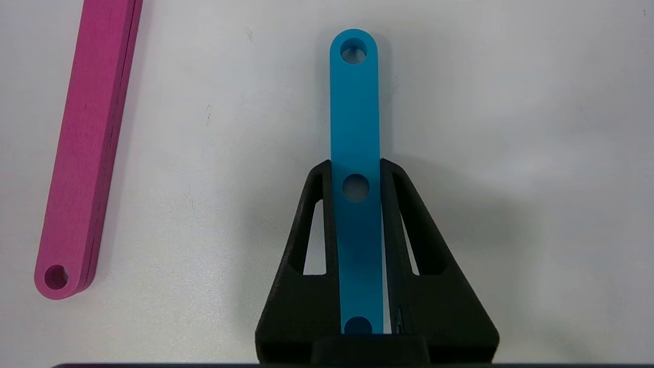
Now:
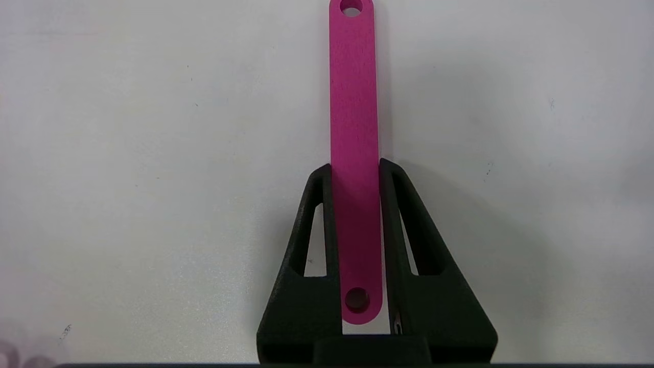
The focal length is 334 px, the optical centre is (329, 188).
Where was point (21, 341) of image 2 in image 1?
out of view
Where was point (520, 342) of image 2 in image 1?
[265, 260]
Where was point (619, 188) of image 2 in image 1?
[319, 91]
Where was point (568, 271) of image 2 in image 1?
[292, 181]
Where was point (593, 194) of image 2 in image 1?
[298, 103]
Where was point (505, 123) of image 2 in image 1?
[205, 58]
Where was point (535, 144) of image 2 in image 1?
[236, 71]
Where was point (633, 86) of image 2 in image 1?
out of view
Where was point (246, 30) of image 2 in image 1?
out of view
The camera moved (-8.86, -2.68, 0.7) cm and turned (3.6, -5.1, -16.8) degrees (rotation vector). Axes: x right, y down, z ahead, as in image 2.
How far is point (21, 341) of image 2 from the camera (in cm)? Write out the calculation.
Match in image 1: out of view, so can't triangulate
Depth by eye ≈ 13.7 cm
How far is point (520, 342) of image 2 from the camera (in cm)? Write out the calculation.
Match in image 1: (265, 260)
Lens distortion: small
Without the rotation = (265, 260) rotated by (-3.6, 5.1, 16.8) degrees = (273, 263)
Disparity in x = 273 - 520 = -247 px
Pixels from centre = 273 - 329 = -56 px
Depth = (focal length × move right - pixels from centre × move ahead) / disparity = (334 × (-8.86) - (-56) × 0.7) / (-247) = (-2959.24 - (-39.2)) / (-247) = -2920.04 / (-247) = 11.8 cm
